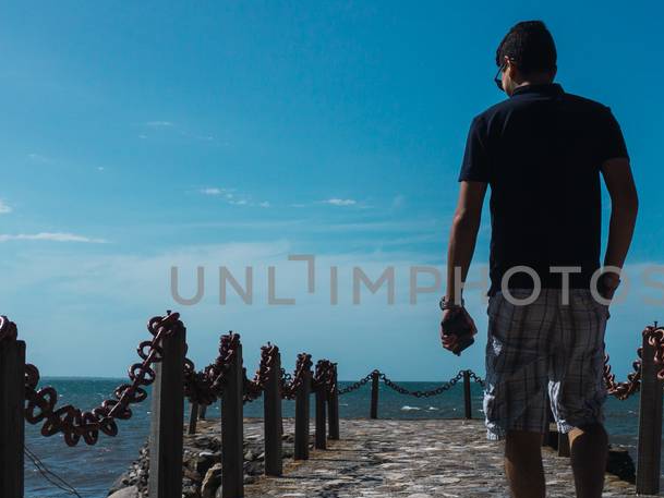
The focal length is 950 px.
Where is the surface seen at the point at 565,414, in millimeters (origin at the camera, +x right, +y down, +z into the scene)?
(955, 677, 3785)

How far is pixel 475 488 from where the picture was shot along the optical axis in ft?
27.4

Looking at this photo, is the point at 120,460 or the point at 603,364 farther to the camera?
the point at 120,460

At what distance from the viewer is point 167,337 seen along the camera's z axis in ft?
19.1

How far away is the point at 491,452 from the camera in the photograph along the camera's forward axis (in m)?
11.9

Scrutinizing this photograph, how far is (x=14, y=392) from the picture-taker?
348 centimetres

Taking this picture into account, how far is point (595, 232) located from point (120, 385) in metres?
2.77

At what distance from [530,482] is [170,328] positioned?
275 centimetres

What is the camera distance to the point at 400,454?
12.2m

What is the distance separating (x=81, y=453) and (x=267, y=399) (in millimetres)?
19765

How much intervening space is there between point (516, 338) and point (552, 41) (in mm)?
1293

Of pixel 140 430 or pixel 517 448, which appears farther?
pixel 140 430

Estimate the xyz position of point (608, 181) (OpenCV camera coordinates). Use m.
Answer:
(1.17, -0.28, 3.94)

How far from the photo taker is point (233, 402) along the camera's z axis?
754 cm

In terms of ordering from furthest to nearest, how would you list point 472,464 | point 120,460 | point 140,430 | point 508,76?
point 140,430
point 120,460
point 472,464
point 508,76

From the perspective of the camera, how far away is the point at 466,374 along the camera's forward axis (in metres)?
21.7

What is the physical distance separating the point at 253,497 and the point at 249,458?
187 inches

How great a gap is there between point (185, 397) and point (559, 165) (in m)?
3.66

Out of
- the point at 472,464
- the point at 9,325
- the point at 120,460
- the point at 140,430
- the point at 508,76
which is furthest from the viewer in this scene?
the point at 140,430

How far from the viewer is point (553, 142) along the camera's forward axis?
3.79 meters

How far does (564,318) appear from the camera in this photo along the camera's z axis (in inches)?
147

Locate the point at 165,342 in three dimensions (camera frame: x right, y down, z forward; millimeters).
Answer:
(-981, 566, 5783)
